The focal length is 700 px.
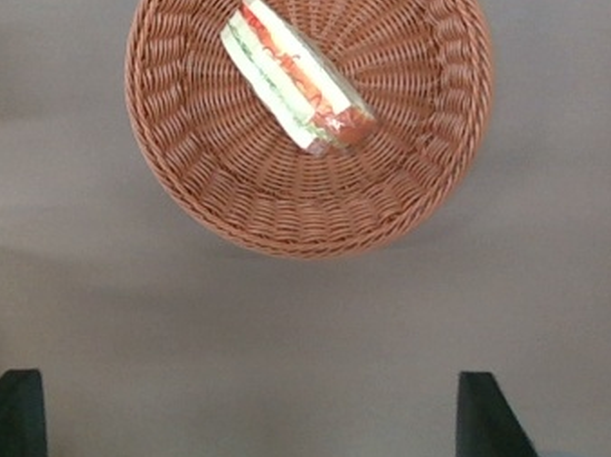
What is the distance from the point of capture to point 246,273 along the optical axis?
0.66 metres

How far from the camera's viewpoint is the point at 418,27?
0.57 m

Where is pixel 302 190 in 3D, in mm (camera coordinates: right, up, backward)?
(-2, 35, -619)

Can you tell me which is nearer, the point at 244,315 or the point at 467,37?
the point at 467,37

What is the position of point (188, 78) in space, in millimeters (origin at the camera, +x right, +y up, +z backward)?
(-101, 130, -597)

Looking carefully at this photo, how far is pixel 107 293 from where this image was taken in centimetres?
67.7

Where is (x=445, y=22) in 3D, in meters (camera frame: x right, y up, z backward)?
(0.113, 0.166, -0.549)

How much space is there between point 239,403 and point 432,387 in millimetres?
188

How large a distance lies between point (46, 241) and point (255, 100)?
24.5 cm

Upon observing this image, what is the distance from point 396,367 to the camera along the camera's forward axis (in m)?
0.68

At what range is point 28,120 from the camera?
62.9 cm

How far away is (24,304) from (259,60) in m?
0.35

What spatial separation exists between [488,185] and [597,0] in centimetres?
18.1

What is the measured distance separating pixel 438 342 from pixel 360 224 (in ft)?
0.50

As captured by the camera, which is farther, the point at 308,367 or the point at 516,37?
the point at 308,367

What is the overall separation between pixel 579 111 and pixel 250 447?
0.45 m

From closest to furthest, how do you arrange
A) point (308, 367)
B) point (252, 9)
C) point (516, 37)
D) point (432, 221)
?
point (252, 9) < point (516, 37) < point (432, 221) < point (308, 367)

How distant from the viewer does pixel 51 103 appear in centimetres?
62.3

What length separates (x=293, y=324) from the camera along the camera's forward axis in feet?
2.22

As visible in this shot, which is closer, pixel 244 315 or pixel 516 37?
pixel 516 37

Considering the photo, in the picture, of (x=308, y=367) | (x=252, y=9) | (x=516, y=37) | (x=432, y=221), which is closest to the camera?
(x=252, y=9)

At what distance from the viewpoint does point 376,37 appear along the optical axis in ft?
1.89

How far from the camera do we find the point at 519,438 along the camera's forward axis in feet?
0.41
